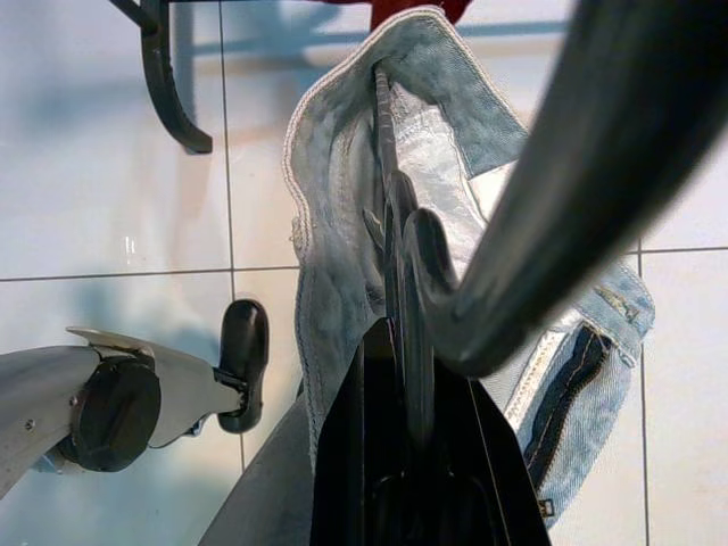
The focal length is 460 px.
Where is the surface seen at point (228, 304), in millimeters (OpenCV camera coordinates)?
(-193, 56, 648)

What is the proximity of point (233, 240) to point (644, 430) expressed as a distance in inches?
24.73

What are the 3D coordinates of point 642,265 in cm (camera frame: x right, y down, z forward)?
(38.1, 0.1, 61.2)

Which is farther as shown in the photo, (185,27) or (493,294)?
(185,27)

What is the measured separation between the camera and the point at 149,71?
516 millimetres

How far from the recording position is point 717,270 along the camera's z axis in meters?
0.599

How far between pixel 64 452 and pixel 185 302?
0.357 m

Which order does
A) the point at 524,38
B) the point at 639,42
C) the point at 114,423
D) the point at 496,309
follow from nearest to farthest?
the point at 639,42 < the point at 496,309 < the point at 114,423 < the point at 524,38

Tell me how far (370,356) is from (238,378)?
1.884 ft

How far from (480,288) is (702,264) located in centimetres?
68.4

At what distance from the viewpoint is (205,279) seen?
2.132 ft

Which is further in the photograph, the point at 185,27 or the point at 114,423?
the point at 185,27

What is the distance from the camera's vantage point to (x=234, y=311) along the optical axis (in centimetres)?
63.3

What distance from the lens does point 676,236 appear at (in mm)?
607

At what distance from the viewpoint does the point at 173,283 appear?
0.654 m

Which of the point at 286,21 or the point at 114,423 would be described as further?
the point at 286,21

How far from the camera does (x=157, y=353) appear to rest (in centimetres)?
39.5

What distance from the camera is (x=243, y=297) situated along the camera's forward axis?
64.5 cm

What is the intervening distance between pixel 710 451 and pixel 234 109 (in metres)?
0.807

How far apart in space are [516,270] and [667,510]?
0.753m

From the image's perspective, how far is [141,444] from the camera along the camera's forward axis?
0.357 meters

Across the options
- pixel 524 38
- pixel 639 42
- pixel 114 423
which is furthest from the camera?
pixel 524 38

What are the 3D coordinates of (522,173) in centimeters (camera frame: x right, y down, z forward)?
(2.3, -1.4, 6.6)
